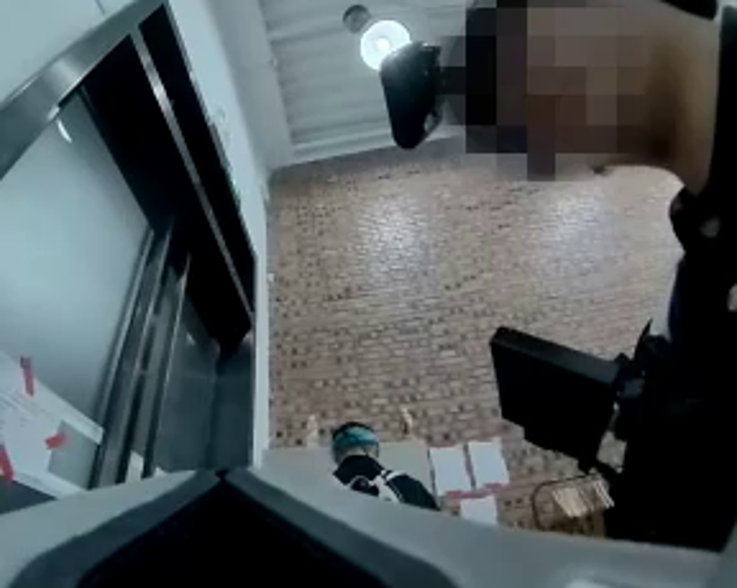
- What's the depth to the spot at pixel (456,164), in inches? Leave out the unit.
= 188.9
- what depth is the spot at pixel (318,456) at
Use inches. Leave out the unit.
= 82.4
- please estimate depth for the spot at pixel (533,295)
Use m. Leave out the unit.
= 3.449
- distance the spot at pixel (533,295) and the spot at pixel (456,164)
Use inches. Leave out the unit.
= 82.0
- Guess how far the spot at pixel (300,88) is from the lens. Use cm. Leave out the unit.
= 477.5
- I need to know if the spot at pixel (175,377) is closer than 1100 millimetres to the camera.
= nope
